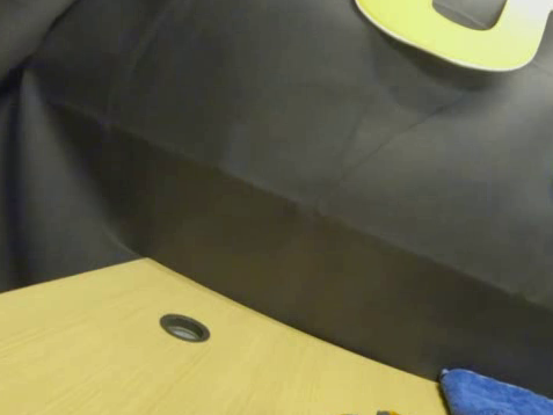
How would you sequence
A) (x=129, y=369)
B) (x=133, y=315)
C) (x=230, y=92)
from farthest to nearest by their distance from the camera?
(x=230, y=92) > (x=133, y=315) > (x=129, y=369)

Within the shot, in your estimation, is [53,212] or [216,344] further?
[53,212]

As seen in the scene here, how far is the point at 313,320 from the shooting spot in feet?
1.653

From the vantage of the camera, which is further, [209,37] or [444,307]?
[209,37]

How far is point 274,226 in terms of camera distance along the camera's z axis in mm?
509

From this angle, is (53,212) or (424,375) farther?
(53,212)

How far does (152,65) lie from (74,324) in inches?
17.18

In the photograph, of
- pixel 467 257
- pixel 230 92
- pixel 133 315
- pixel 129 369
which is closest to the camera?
pixel 129 369

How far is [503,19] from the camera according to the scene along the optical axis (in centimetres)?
46.6

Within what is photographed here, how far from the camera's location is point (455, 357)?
464 millimetres

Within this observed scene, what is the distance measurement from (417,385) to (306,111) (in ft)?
1.538

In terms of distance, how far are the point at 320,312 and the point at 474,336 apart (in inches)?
9.38

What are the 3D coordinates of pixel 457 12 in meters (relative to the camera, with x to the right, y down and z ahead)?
(0.265, -0.382, 0.482)

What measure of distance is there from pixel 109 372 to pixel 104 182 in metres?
0.379

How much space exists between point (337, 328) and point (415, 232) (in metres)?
0.192

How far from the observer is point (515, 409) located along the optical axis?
347 mm

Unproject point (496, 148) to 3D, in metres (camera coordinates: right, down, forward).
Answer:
(0.310, -0.108, 0.463)

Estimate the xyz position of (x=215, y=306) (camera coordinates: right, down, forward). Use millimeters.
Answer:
(-87, 148, 481)

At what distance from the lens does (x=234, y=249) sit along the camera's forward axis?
0.521m

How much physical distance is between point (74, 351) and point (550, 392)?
0.694 m

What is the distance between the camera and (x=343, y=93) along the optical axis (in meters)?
0.498

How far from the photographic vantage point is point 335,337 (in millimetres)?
498

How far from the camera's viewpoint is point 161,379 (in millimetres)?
265
